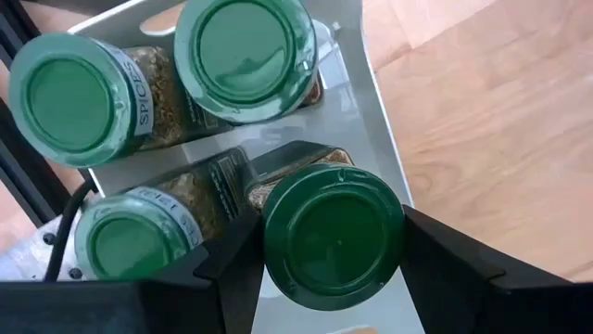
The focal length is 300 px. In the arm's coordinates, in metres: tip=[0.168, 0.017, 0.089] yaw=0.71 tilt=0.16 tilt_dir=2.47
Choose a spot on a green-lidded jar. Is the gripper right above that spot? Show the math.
Green-lidded jar: at (334, 236)
Spot straight below the gripper: (326, 222)
Gap right in the picture ≈ 0.001 m
Gap up in the picture ≈ 0.003 m
Picture right, in the arm's axes = (cos(yaw), sin(yaw)) = (cos(0.71), sin(0.71)) = (0.758, 0.652)
Picture up, in the arm's axes = (-sin(yaw), cos(yaw)) = (-0.652, 0.758)
Move = gap right × picture right + gap up × picture up = 0.001 × (0.758, 0.652) + 0.003 × (-0.652, 0.758) = (-0.001, 0.003) m
Goal = tip + move = (0.168, 0.017) + (-0.001, 0.003) = (0.167, 0.020) m
Distance to move = √((-0.001)² + 0.003²) = 0.003 m
Lined up (within 0.02 m)? 0.003 < 0.02, so yes
